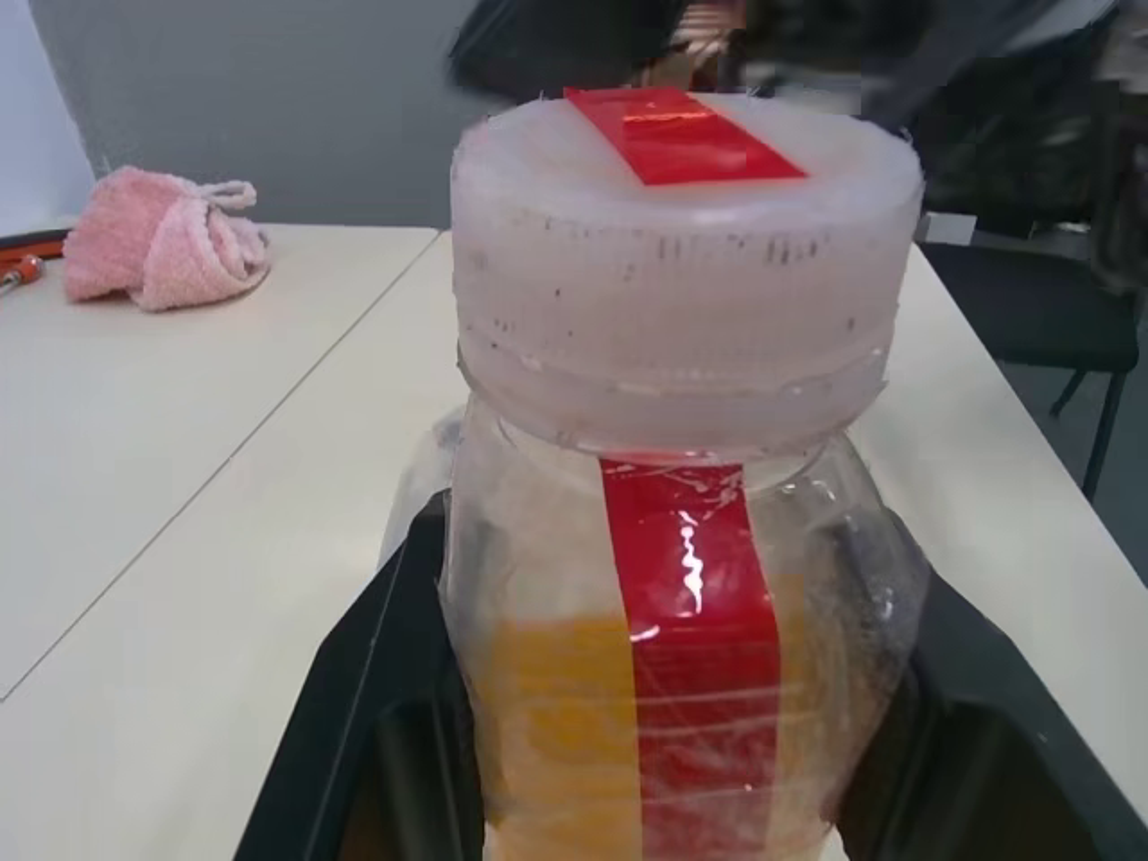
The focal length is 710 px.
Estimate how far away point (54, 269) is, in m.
0.57
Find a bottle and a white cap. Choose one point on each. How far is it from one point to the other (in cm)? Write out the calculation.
Bottle: at (687, 470), depth ~ 5.9 cm
White cap: at (704, 314), depth ~ 5.4 cm
Offset across the image ~ 1.2 cm
Depth offset = 5.9 - 5.4 = 0.5 cm
Distance = sqrt(offset across the image**2 + depth offset**2) = sqrt(1.2**2 + 0.5**2) = 1.3 cm
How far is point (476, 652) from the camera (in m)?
0.06
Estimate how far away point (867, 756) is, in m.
0.07
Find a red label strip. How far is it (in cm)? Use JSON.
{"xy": [704, 802], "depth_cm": 6.3}
